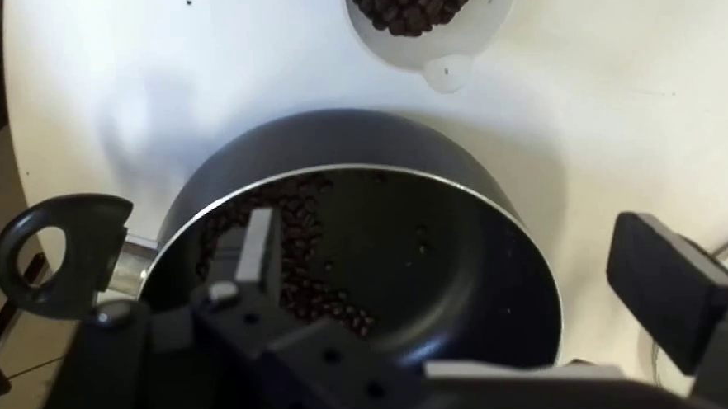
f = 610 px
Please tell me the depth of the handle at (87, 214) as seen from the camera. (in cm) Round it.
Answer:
About 30 cm.
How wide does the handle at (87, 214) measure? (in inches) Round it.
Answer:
About 2 in.
